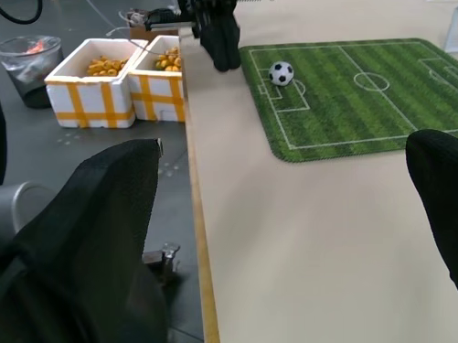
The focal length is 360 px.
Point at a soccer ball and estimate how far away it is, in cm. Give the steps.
Position in the image: (281, 73)
Opposite edges: (269, 73), (293, 73)
Size in pixels = 293 − 269 = 24 px
Physical size ≈ 2.2 cm
Depth = focal length × physical size / size in pixels = 360 × 2.2 / 24 = 33.0 cm
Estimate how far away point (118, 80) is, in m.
1.36
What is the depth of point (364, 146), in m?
0.26
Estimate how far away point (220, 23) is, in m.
0.31
